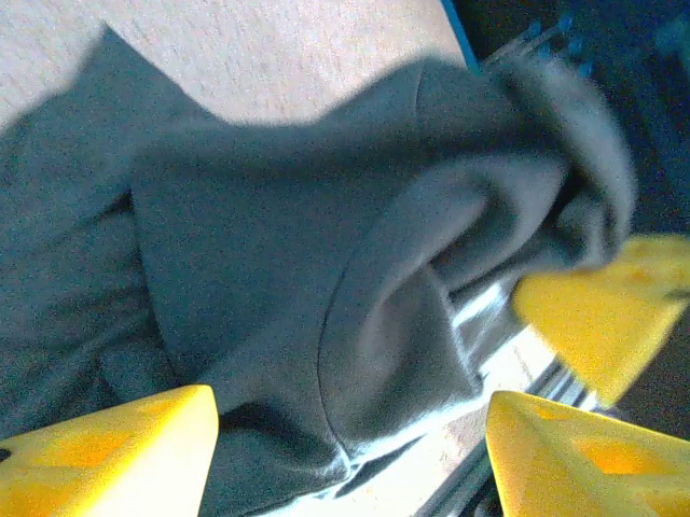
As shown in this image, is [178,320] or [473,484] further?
[473,484]

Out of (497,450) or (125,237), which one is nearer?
(497,450)

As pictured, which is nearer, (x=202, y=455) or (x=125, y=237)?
(x=202, y=455)

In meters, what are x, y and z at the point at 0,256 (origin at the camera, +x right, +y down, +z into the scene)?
(-0.172, -0.001, 0.207)

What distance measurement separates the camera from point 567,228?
11.5 cm

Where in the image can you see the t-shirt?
(270, 237)

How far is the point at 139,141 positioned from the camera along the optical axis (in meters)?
0.273

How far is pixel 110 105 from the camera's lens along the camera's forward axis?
0.878 feet

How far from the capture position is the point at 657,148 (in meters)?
0.553

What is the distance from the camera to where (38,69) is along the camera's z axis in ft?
0.869

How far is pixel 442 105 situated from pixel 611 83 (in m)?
0.596

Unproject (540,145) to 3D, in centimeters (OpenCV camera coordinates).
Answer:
(5.3, -3.0, 11.2)

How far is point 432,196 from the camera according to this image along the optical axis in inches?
4.60

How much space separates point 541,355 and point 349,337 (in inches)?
20.17

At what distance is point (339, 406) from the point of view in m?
0.131

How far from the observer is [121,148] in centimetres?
26.4

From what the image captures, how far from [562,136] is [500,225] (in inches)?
1.09

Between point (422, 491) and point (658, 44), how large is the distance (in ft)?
1.970
